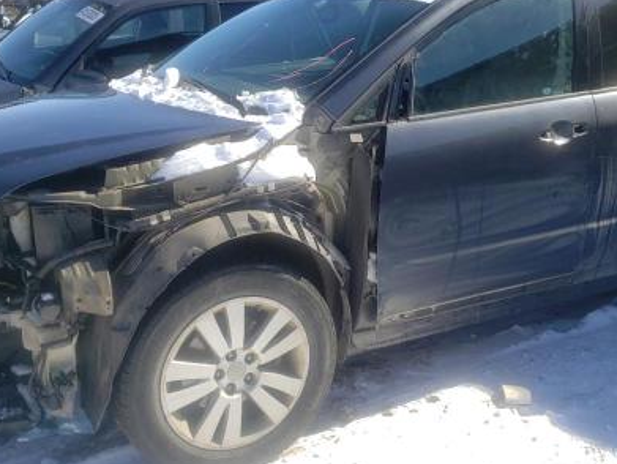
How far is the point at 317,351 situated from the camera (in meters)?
2.85

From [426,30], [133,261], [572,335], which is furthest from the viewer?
[572,335]

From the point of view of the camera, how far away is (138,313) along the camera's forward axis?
2.47 metres

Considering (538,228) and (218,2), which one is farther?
(218,2)

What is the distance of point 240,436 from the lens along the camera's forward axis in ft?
9.09

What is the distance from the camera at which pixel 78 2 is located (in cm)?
577

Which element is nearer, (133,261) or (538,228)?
(133,261)

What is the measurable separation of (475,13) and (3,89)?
3.39 meters

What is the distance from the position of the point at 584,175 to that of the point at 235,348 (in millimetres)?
1675

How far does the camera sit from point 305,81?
3115 millimetres

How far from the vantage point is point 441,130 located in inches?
116

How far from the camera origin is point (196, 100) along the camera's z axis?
3157mm

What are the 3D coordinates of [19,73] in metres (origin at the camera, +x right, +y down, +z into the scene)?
(-1.95, -1.07, 5.34)

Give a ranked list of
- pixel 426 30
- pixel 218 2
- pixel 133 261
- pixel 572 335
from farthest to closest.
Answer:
1. pixel 218 2
2. pixel 572 335
3. pixel 426 30
4. pixel 133 261

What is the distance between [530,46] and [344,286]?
130 centimetres

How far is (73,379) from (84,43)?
331cm

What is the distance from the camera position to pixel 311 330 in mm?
2814

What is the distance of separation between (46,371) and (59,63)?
3.24 meters

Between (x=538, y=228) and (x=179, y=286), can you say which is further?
(x=538, y=228)

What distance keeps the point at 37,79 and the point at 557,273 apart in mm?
3549

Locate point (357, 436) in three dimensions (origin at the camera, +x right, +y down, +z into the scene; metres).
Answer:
(0.19, 0.79, 3.02)

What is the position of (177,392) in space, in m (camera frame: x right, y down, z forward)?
(-0.44, 0.53, 2.63)

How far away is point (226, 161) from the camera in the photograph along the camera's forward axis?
263 centimetres
